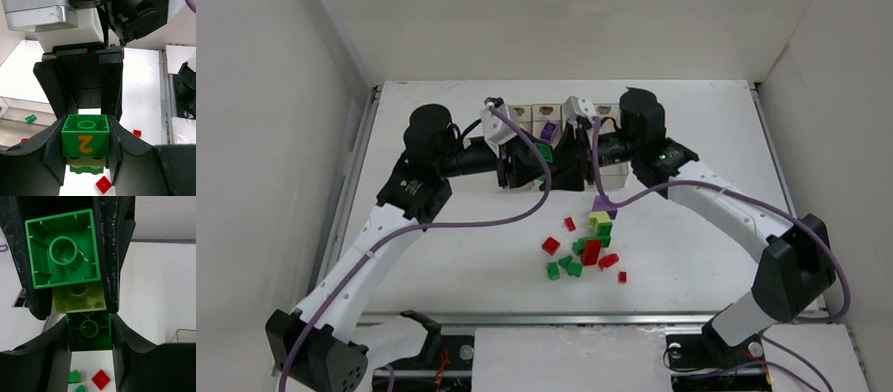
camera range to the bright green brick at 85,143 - 10.5 centimeters.
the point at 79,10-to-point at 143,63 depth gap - 57.3 centimeters.
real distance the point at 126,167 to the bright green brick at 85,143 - 4.8 centimeters.
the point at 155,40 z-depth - 75.1 centimeters.
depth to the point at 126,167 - 6.1 centimeters.
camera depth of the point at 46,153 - 7.6 centimeters.
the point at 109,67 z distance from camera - 13.7 centimeters.
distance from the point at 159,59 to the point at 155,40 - 10.8 centimeters.
